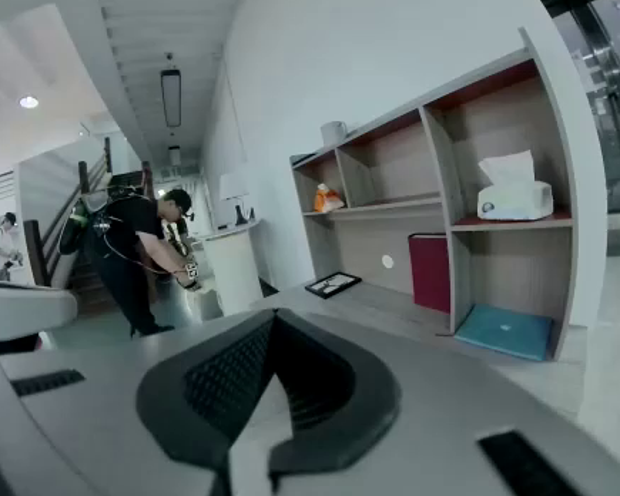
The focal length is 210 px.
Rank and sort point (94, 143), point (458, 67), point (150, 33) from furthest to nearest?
1. point (94, 143)
2. point (150, 33)
3. point (458, 67)

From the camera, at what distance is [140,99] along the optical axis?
178.8 cm

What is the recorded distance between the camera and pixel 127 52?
3.406 feet

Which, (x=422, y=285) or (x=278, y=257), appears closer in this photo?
(x=422, y=285)

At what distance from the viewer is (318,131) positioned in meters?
0.88

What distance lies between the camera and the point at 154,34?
1000mm

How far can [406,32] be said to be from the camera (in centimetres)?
40.7

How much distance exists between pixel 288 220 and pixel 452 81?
1141 mm

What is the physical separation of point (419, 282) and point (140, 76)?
2963 mm

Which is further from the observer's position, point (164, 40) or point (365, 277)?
point (164, 40)

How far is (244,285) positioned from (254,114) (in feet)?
4.08

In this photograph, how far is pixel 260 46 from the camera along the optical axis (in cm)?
98.7

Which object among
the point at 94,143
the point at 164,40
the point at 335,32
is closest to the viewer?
the point at 335,32

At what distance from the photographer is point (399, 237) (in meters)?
0.72

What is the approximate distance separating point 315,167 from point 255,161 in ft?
2.67

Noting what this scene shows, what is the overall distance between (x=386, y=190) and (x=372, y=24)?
1.832ft

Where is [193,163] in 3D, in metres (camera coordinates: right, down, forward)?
(-2.403, -1.703, 3.798)

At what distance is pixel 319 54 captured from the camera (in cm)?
68.2

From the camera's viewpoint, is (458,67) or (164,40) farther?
(164,40)

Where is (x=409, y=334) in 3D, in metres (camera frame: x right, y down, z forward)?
(0.273, 0.240, 0.572)

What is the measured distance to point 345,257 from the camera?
3.314 feet

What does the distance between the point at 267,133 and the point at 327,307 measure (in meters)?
1.14

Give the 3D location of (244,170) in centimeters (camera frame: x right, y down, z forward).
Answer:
(-61.1, -72.2, 186.2)
